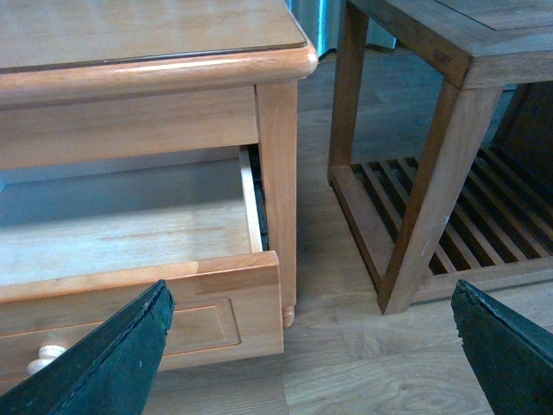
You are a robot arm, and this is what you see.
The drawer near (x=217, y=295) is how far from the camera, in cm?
25.0 cm
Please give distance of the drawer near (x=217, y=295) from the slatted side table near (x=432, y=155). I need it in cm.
30.0 cm
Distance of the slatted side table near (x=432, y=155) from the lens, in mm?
402 mm
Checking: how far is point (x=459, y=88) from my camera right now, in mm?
338 mm
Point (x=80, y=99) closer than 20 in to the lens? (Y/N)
Y
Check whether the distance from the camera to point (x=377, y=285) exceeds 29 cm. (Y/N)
Y
